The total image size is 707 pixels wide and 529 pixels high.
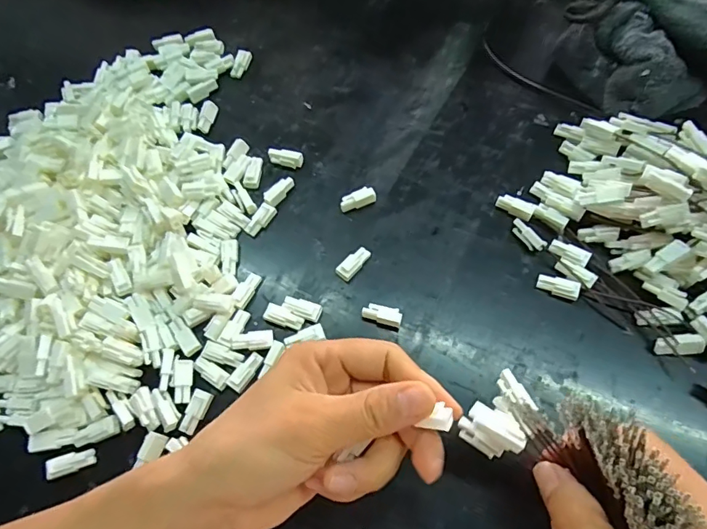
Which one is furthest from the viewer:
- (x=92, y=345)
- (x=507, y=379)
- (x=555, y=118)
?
(x=555, y=118)

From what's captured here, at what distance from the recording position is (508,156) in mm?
352

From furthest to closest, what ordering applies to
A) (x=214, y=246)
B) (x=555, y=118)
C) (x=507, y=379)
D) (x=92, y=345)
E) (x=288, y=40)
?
(x=288, y=40) > (x=555, y=118) > (x=214, y=246) > (x=92, y=345) > (x=507, y=379)

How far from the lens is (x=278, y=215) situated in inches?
13.39

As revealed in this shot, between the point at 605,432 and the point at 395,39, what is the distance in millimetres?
349

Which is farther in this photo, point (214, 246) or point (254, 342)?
point (214, 246)

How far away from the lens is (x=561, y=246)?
1.018ft

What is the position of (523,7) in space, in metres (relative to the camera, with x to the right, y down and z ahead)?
(0.152, -0.230, 0.423)

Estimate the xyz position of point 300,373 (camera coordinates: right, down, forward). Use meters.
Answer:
(-0.025, 0.050, 0.219)

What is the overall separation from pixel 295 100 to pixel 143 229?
0.16 meters

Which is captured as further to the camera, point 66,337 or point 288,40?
point 288,40

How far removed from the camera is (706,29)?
320 mm

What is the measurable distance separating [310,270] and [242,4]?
0.962 feet

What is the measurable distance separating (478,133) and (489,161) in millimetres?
27

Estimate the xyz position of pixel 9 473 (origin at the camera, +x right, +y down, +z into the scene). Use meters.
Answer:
(-0.196, 0.119, 0.270)

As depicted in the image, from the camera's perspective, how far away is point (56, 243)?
311 millimetres

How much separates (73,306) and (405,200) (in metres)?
0.23

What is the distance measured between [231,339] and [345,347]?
94 mm

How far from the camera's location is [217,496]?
19.4 cm

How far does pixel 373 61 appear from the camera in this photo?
0.40 m

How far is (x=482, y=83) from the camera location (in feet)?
1.26

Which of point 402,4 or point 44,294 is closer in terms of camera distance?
point 44,294

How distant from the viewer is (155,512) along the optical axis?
19.8 centimetres
